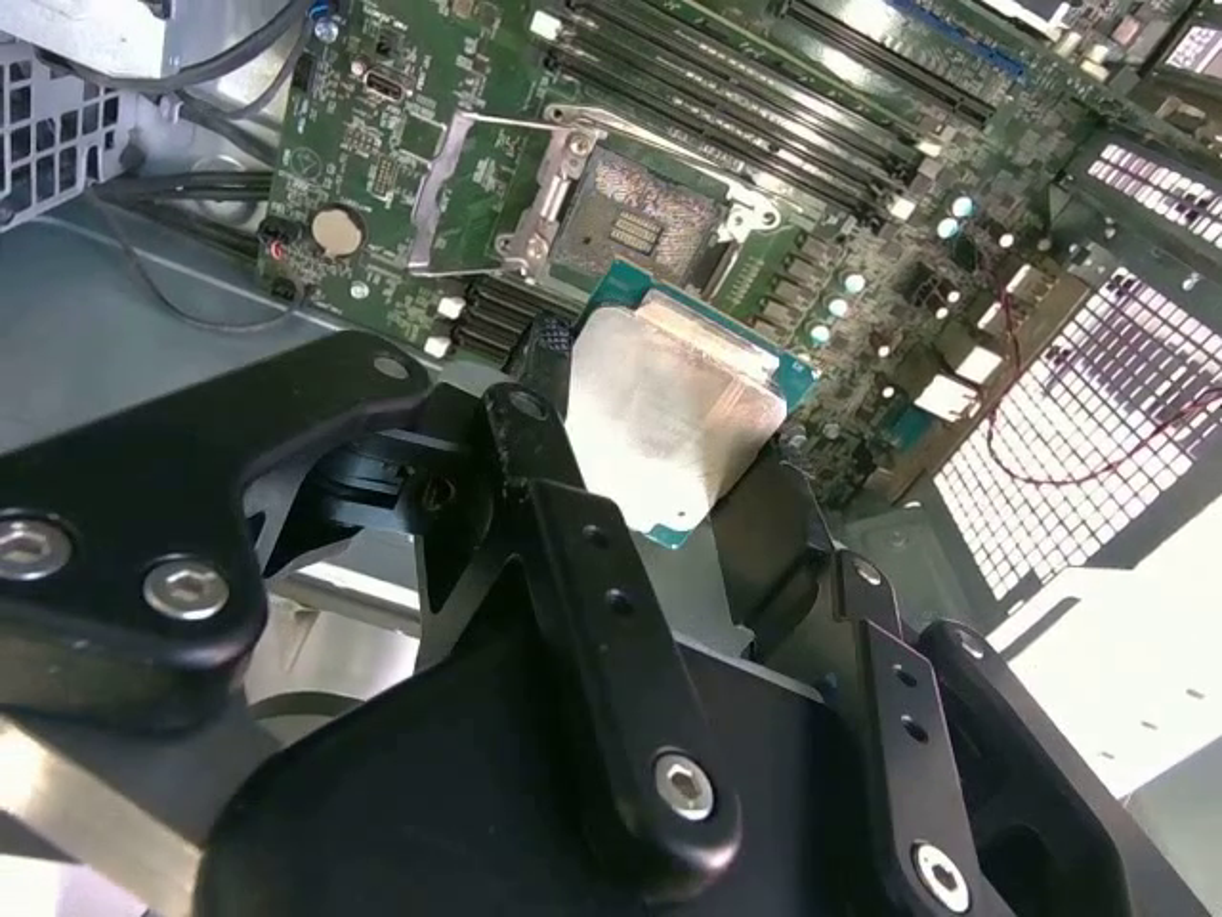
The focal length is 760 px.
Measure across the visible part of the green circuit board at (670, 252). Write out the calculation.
True span ≈ 32.9 cm
Endpoints: (266, 252), (1060, 252)
Apparent span = 1060 − 266 = 794 px
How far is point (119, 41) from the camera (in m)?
0.203
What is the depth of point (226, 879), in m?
0.051
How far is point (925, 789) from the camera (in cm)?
7.4
